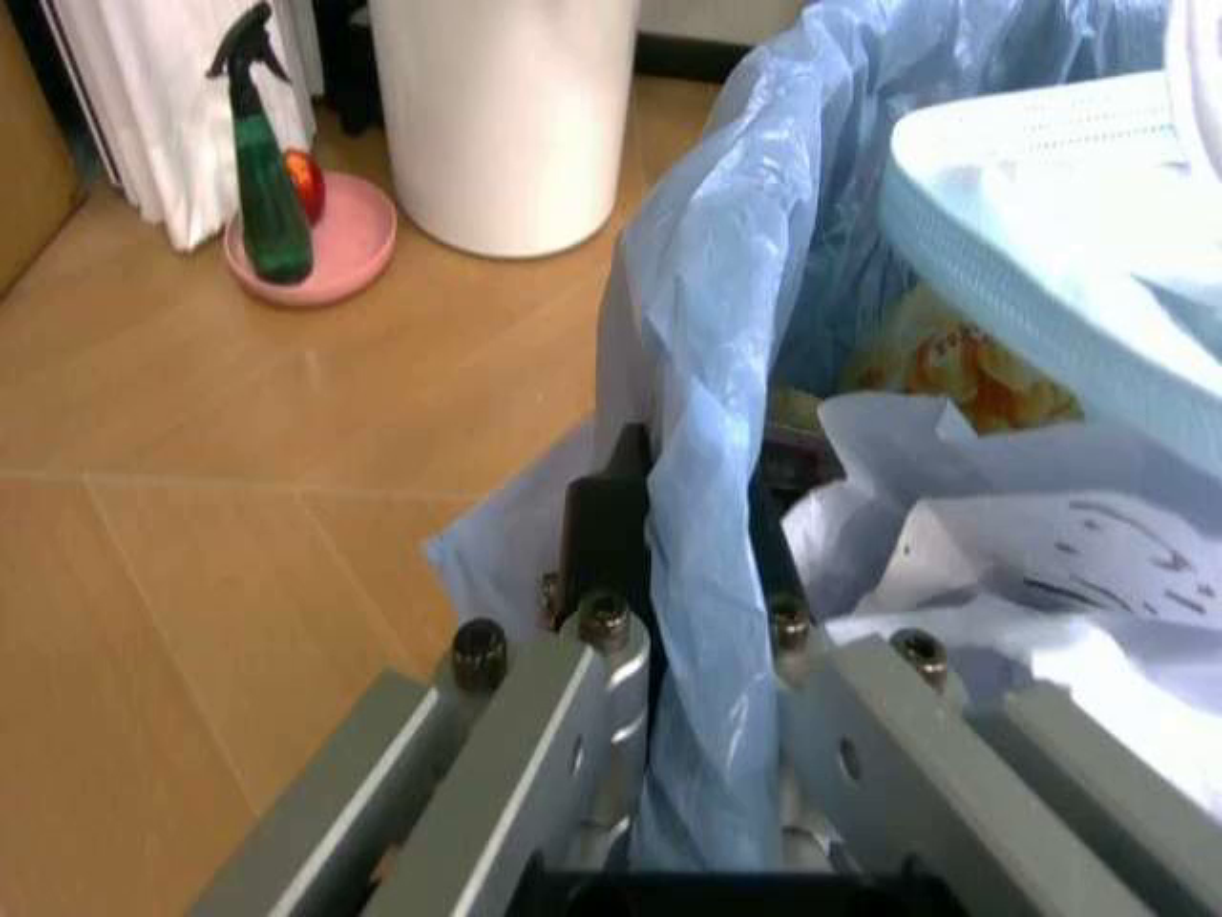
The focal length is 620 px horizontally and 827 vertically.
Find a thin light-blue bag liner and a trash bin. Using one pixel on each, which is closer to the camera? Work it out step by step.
Thin light-blue bag liner: pixel (753, 272), depth ≈ 10.2 cm
Trash bin: pixel (503, 90), depth ≈ 71.3 cm
Compare the depths: 10.2 < 71.3
Closer: thin light-blue bag liner
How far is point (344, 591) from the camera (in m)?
0.572
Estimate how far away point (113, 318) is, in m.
0.712
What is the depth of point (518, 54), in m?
0.690
